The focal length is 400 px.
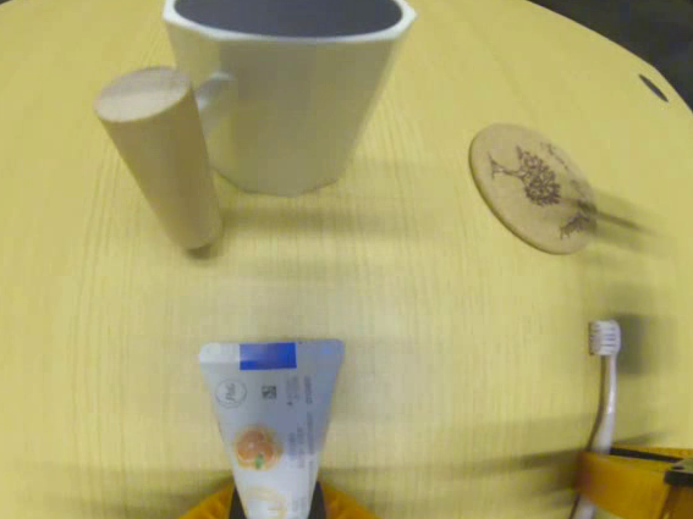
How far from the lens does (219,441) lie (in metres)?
0.14

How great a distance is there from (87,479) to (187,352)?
8.9 cm

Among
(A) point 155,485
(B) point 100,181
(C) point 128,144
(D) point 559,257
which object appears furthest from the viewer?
(D) point 559,257

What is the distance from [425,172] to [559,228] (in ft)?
0.31

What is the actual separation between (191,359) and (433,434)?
121mm

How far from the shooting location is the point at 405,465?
15.6 centimetres

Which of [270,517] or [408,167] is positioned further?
[408,167]

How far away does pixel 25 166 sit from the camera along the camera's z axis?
17.4 centimetres

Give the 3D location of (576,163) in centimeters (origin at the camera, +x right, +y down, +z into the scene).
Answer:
(17.6, -9.1, 25.1)

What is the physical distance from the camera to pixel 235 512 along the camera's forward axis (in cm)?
9.9

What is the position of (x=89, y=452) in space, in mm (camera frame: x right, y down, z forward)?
(-116, 97, 127)

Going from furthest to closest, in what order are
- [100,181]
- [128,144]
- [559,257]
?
[559,257] > [100,181] > [128,144]

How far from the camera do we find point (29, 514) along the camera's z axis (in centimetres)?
10.3

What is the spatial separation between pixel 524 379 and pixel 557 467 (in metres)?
0.07

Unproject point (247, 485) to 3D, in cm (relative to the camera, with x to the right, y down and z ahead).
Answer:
(-2.9, 8.1, 10.0)

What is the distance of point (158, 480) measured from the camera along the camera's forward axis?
0.13 meters

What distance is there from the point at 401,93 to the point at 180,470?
0.28 m

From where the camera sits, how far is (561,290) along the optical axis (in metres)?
0.21

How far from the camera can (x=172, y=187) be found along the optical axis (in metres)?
0.11

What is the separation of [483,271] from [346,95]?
0.413 feet

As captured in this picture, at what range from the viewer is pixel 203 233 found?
14.5cm

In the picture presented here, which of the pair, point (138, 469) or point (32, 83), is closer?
point (138, 469)

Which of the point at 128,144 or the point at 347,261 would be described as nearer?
the point at 128,144
